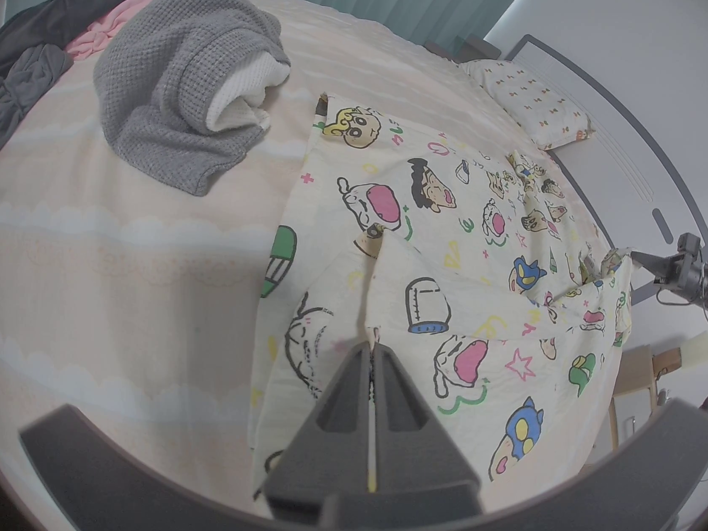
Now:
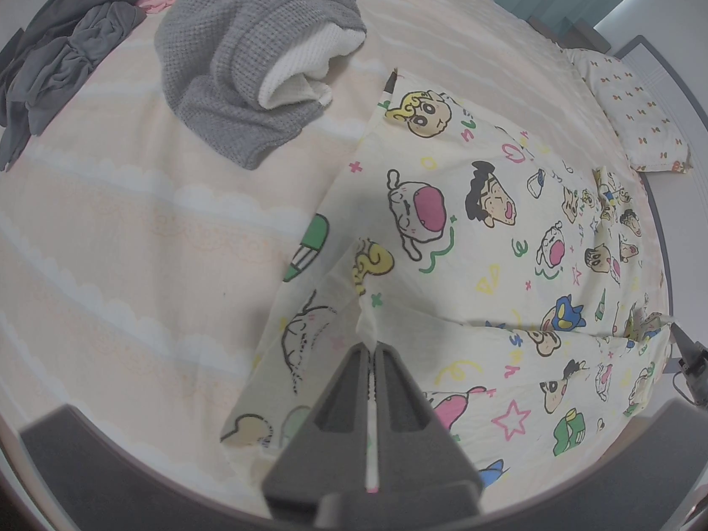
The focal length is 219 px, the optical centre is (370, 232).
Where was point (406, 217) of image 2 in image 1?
[365, 214]
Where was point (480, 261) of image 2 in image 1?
[439, 241]
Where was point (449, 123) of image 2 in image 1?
[380, 131]
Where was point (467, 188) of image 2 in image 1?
[410, 181]
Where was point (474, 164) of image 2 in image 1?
[410, 161]
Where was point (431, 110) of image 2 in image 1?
[363, 122]
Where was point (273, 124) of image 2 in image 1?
[219, 147]
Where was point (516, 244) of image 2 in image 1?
[463, 222]
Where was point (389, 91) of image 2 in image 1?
[321, 113]
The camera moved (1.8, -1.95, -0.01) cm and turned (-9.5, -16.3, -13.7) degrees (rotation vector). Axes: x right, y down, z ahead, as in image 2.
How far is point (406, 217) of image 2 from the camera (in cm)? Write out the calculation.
In image 1: (365, 214)
Lens distortion: small
Without the rotation = (365, 214) rotated by (9.5, 16.3, 13.7) degrees = (438, 182)
Disparity in y = 182 - 217 = -35 px
Pixels from centre = 182 - 232 = -50 px
Depth = (focal length * move down - pixels from centre * move ahead) / disparity = (219 * (-1.95) - (-50) * (-0.01)) / (-35) = (-427.05 - 0.5) / (-35) = -427.55 / (-35) = 12.2 cm
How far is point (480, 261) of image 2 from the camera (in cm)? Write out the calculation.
In image 1: (439, 241)
Lens distortion: too large to triangulate
Depth ≈ 13.2 cm
